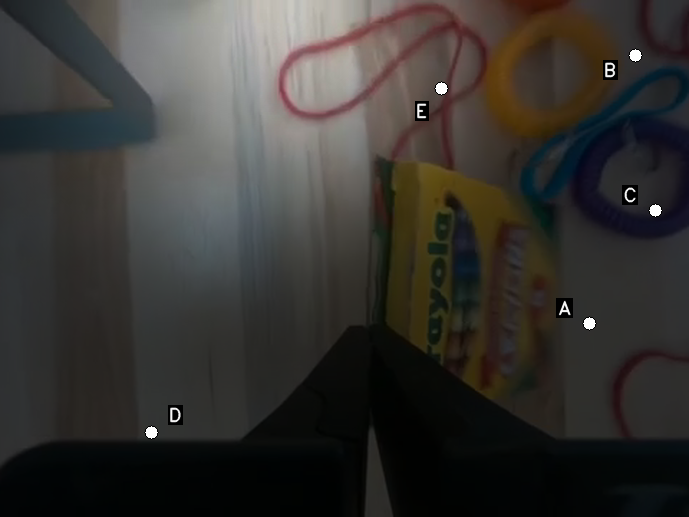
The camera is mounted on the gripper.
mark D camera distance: 18 cm.
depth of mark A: 19 cm.
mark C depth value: 20 cm.
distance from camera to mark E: 19 cm.
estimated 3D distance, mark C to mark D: 22 cm.
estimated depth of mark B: 20 cm.
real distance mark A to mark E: 11 cm.
